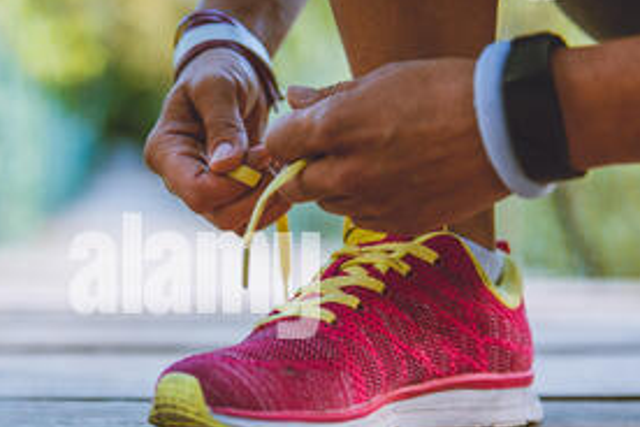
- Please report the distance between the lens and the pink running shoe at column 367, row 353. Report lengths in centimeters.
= 99.6
